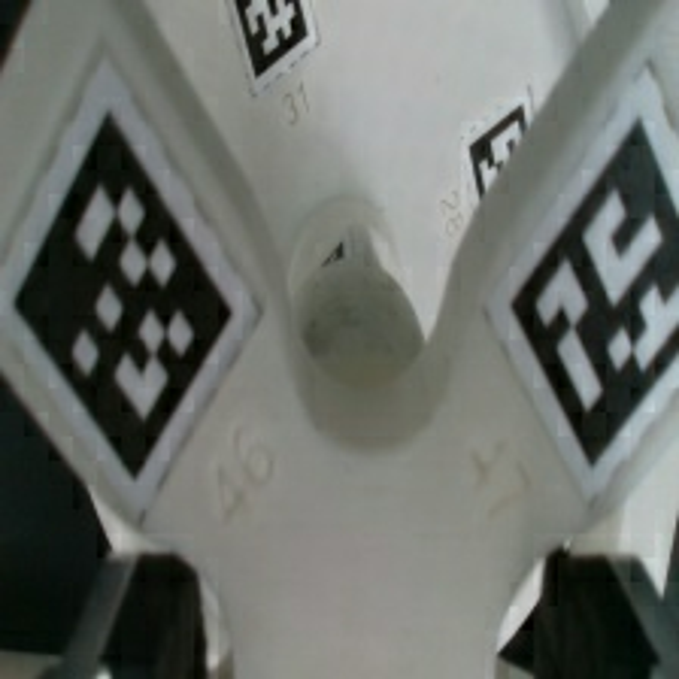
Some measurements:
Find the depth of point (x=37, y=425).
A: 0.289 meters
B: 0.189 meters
B: 0.189 meters
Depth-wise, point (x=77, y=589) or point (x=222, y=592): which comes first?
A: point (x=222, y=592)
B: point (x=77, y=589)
A: point (x=222, y=592)
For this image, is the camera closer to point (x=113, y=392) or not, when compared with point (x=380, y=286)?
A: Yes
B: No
A: Yes
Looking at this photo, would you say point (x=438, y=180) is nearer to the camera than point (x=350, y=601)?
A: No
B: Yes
A: No
